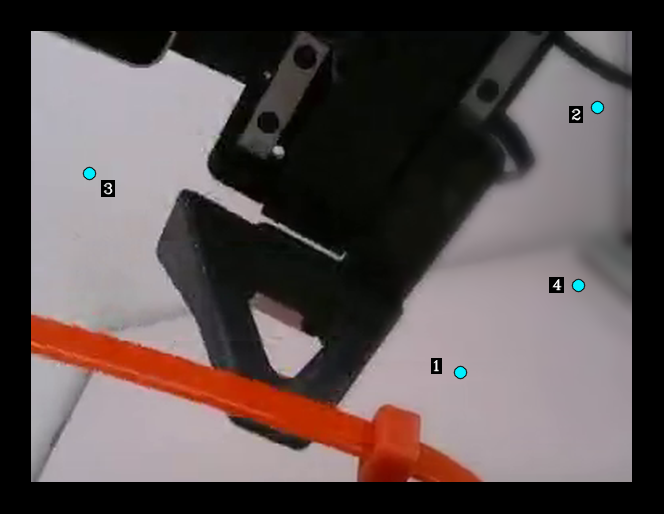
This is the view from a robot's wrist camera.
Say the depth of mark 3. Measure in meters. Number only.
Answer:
0.861
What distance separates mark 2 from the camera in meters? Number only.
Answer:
0.857
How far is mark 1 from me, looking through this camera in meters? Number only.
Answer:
0.674
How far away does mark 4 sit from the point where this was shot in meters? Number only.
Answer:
0.809
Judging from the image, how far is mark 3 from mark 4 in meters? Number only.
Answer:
0.665
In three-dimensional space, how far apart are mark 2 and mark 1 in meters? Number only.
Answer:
0.442
